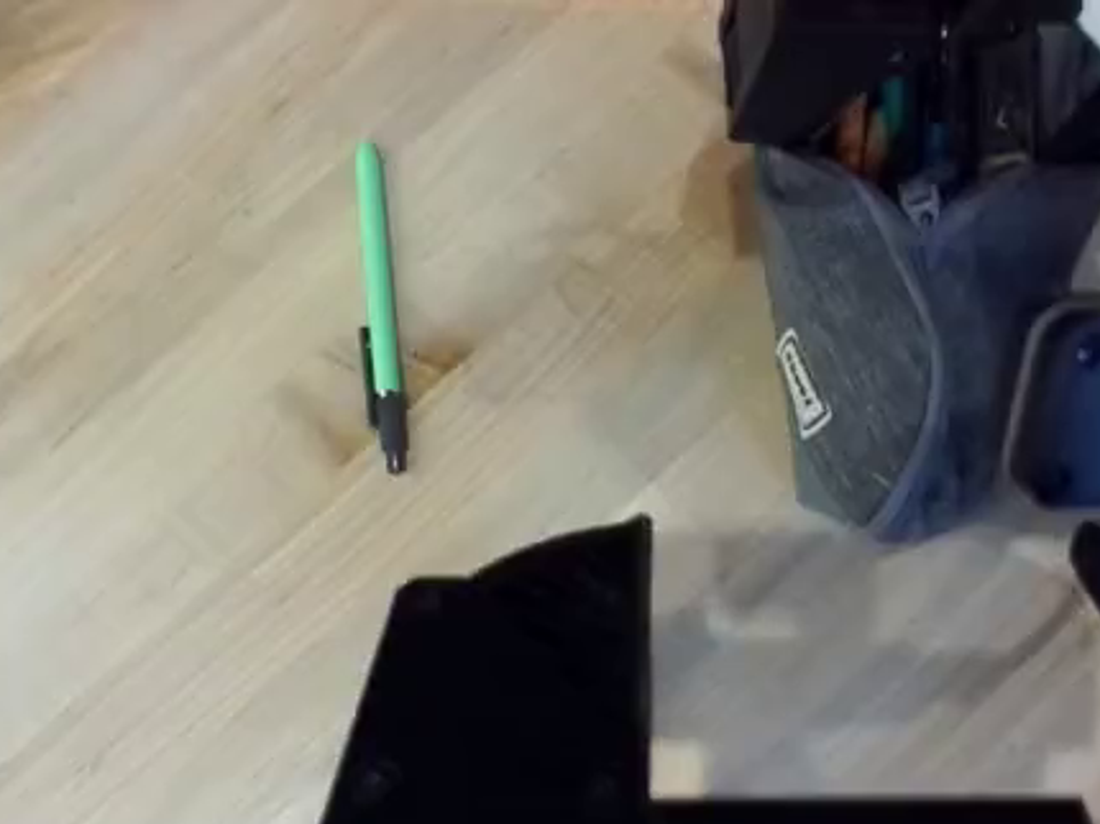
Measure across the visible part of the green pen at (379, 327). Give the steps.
Physical size ~ 14.4 cm
Edges: (363, 142), (393, 470)
Size in the image = sqrt((393 - 363)**2 + (470 - 142)**2) = 329 px
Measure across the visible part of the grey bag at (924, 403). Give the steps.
Physical size ~ 10.6 cm
Edges: (918, 537), (934, 223)
Size in the image = sqrt((934 - 918)**2 + (537 - 223)**2) = 314 px
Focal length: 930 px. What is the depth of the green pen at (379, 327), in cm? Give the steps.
Depth = focal length * physical size / size in the image = 930 * 14.4 / 329 = 40.7 cm
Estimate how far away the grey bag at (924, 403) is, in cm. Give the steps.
Depth = focal length * physical size / size in the image = 930 * 10.6 / 314 = 31.4 cm
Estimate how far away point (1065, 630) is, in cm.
35.9
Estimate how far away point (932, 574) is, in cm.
36.5
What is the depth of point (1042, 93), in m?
0.34
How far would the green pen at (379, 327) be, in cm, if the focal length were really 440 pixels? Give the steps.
Depth = focal length * physical size / size in the image = 440 * 14.4 / 329 = 19.3 cm
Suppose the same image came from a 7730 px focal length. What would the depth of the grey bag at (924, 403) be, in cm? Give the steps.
Depth = focal length * physical size / size in the image = 7730 * 10.6 / 314 = 260.9 cm
